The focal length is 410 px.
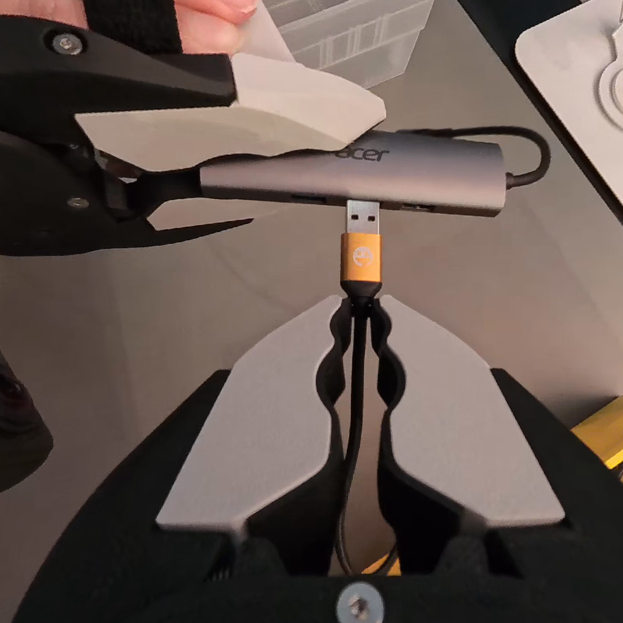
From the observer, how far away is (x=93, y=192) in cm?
14.3

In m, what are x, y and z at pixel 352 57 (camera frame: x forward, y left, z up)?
(0.319, -0.034, 0.195)

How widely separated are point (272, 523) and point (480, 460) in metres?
0.04

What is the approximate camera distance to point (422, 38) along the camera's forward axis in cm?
38.2

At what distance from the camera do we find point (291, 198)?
149 mm

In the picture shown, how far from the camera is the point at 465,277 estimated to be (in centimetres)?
32.8

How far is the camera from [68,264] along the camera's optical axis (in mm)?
338

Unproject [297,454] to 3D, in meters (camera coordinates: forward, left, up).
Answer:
(0.075, 0.002, -0.026)

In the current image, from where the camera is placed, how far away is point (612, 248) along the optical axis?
1.083ft

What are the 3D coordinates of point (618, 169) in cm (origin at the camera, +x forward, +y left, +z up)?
(34.3, -28.3, 13.1)

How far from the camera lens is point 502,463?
68 mm

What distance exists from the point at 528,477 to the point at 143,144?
13.0 centimetres

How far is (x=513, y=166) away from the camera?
350 millimetres

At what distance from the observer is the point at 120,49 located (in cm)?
10.6
